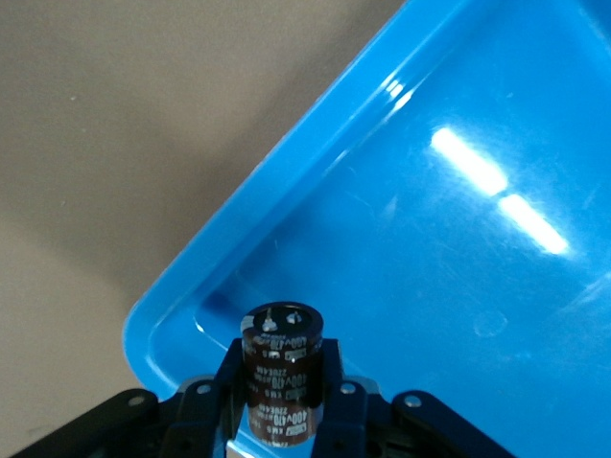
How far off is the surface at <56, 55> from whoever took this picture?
15.1 cm

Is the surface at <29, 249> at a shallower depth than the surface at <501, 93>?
No

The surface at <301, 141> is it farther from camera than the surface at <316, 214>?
No

